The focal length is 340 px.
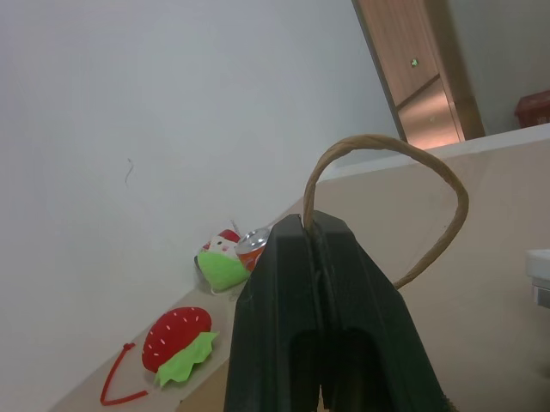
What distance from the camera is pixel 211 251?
0.578 m

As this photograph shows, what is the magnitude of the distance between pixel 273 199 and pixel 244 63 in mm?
327

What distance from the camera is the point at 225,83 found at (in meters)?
0.765

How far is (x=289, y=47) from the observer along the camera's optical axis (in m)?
0.884

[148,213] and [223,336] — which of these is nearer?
[223,336]

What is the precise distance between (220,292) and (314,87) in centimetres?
62.8

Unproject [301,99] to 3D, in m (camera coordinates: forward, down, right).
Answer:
(0.893, -0.283, 0.069)

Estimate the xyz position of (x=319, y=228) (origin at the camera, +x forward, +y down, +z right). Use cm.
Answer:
(7.9, 0.5, 1.0)

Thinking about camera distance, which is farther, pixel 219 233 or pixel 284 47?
pixel 284 47

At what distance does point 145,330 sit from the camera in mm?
555

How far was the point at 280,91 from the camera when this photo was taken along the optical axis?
851mm

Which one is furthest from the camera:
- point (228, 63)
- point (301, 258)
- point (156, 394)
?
point (228, 63)

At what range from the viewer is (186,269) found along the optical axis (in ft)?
2.060

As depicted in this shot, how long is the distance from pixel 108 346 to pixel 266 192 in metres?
0.433

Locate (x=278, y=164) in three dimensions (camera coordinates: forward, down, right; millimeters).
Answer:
(821, -105, 7)

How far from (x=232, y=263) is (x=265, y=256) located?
1.597 feet

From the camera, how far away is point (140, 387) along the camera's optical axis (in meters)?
0.430

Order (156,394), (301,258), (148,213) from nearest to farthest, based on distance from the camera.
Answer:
(301,258)
(156,394)
(148,213)

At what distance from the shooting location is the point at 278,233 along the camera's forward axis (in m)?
0.079

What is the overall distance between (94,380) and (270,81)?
2.309ft

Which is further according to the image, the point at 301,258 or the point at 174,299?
the point at 174,299

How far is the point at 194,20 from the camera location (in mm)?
751

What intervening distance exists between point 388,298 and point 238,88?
78.1cm
